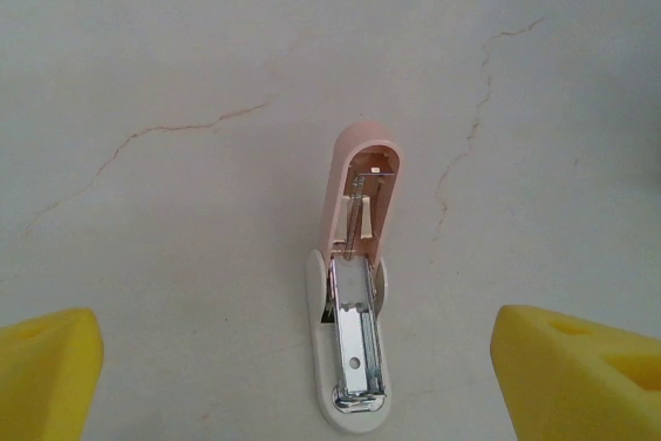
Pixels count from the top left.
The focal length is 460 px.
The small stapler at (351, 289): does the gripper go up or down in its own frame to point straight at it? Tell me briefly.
It's down.
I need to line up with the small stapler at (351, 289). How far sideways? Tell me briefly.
It comes to 0.022 m right.
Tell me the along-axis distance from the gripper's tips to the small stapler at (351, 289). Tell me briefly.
Something like 0.070 m.
